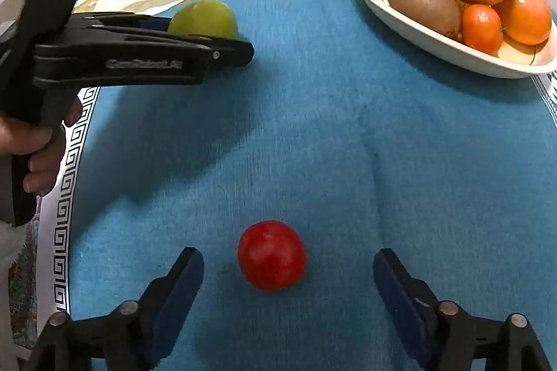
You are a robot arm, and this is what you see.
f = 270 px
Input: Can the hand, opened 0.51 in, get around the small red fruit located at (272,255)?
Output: No
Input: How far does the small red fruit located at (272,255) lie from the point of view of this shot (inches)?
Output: 4.4 in
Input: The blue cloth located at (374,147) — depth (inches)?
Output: 5.7 in
